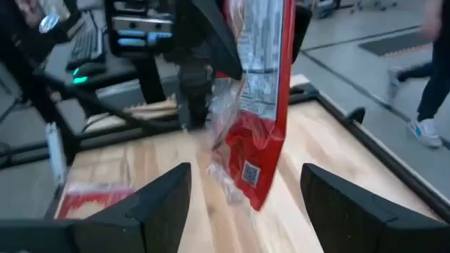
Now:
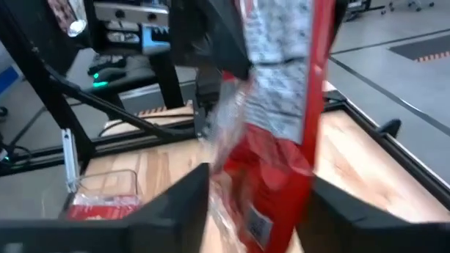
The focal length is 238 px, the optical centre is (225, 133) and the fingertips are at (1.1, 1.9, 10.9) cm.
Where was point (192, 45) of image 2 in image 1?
[191, 49]
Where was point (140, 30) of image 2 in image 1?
[146, 36]
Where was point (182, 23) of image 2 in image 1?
[183, 30]
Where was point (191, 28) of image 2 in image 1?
[190, 35]
